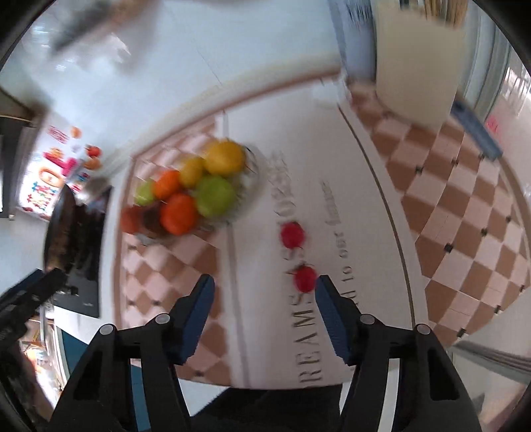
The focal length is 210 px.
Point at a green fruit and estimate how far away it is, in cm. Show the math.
Position in the image: (214, 192)
Edges: (216, 175), (216, 217)
Size in the image = 217 - 175 = 42 px
Real size ≈ 5.7 cm
Depth = focal length × real size / size in the image = 210 × 5.7 / 42 = 28.5 cm
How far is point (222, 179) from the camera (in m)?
0.27
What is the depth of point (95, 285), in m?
0.40
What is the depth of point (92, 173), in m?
0.52
